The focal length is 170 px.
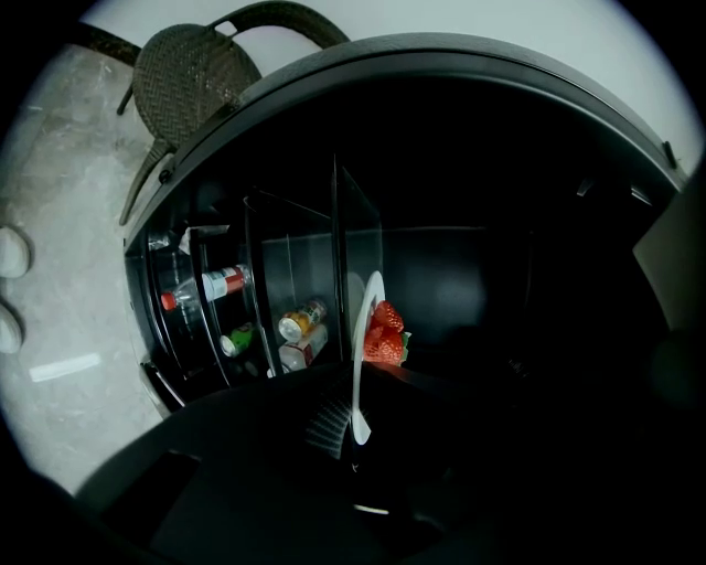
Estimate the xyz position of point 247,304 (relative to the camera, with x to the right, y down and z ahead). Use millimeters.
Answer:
(-324, 69, 457)

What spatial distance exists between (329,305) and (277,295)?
0.141 metres

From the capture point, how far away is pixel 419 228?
31.1 cm

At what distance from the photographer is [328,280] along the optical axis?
14.73 inches

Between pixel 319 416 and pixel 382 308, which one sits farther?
pixel 382 308

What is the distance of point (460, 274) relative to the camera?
0.307 meters

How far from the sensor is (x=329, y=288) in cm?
38.0

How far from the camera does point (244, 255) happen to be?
1.419 ft

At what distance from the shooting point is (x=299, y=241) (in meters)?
0.373

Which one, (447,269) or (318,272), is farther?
(318,272)

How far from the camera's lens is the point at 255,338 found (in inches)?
16.26

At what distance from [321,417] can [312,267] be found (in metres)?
0.333

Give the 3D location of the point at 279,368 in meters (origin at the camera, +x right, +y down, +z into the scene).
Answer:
(-0.069, 0.081, 0.138)

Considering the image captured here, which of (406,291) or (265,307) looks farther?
(406,291)

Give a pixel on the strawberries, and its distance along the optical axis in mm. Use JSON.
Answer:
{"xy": [384, 334], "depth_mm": 128}

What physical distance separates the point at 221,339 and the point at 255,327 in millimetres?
103

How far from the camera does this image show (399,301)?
0.340 m

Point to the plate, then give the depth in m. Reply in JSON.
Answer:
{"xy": [357, 370], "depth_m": 0.097}

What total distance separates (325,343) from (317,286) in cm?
15.0
